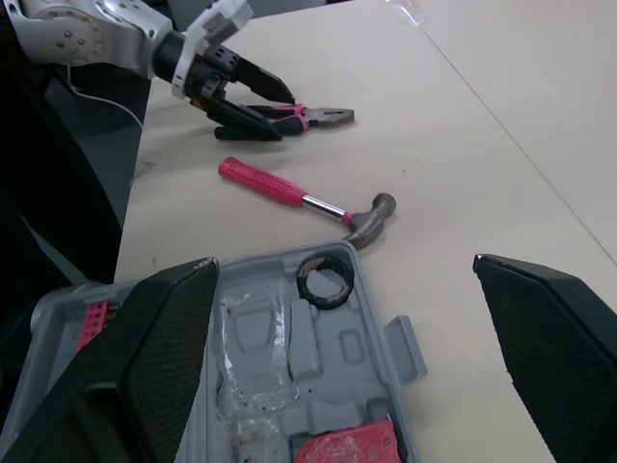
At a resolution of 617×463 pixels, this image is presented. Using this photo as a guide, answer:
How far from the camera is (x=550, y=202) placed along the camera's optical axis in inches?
13.04

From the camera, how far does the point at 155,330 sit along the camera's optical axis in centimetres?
6.5

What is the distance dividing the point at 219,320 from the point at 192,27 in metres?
0.275

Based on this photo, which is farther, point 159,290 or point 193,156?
point 193,156

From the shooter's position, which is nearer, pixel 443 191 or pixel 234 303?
pixel 234 303

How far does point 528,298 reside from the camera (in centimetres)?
7.7

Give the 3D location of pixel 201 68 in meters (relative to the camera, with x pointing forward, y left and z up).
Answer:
(0.371, 0.105, 0.161)

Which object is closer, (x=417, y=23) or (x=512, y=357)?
(x=512, y=357)

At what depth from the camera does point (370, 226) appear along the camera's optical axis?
31.7 cm

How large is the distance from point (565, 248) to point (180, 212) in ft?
1.121

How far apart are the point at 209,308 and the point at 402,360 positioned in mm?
173

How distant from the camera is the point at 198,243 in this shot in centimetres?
34.3

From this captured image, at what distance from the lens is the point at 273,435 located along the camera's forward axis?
9.08 inches

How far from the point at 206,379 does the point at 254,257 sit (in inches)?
3.83

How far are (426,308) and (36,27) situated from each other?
0.407 metres

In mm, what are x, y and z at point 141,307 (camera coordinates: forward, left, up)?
(68, 30, -14)

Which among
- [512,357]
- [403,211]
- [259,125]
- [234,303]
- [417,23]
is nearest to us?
[512,357]

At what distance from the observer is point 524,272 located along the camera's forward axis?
0.079 m

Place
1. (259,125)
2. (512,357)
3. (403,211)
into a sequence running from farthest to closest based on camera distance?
(259,125) > (403,211) > (512,357)

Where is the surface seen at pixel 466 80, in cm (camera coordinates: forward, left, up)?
(46.4, -19.5, 18.7)

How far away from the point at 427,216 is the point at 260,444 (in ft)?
0.731

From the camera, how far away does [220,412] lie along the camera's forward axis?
0.790 ft

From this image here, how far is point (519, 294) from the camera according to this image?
0.081m
